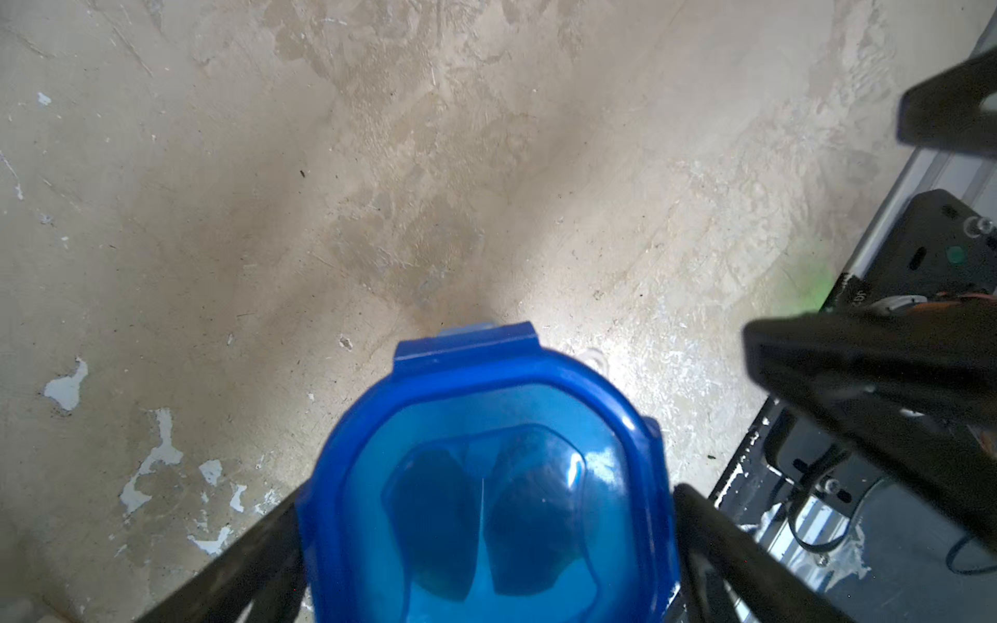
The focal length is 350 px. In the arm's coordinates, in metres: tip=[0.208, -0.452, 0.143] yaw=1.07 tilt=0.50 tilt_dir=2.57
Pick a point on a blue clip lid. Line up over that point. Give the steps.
Blue clip lid: at (486, 498)
Going straight down, the gripper lands at: (496, 505)
Offset right in the image ≈ -0.003 m
Offset up in the image ≈ 0.010 m
Image right, in the arm's axes = (cos(yaw), sin(yaw)) = (cos(1.07), sin(1.07)) = (0.480, 0.877)
Image up, in the arm's axes = (-sin(yaw), cos(yaw)) = (-0.877, 0.480)
Move = offset right * image right + offset up * image up = -0.003 * (0.480, 0.877) + 0.010 * (-0.877, 0.480) = (-0.010, 0.002) m
Goal = tip + move = (0.208, -0.452) + (-0.010, 0.002) = (0.198, -0.450) m
Distance to move = sqrt((-0.010)^2 + 0.002^2) = 0.010 m
Lined up before the move (within 0.02 m)? 0.010 < 0.02, so yes
